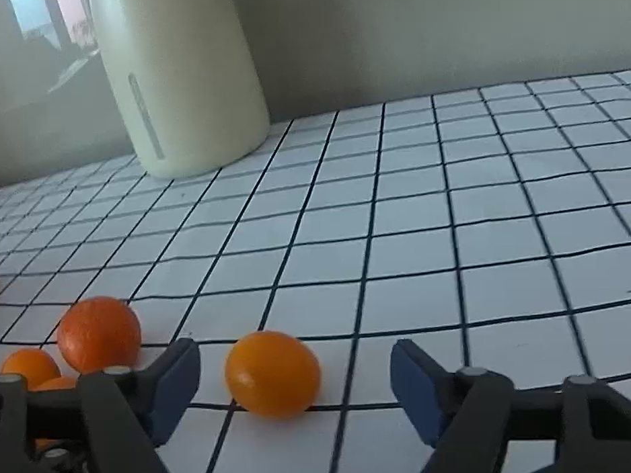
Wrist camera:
1. How wide does the round orange at pixel (272, 373) measure in centimeters?
Maybe 3.6 centimetres.
2. How far does the smaller orange at pixel (33, 364) lie from the point of view of this shot in centimeters?
21.3 centimetres or so.
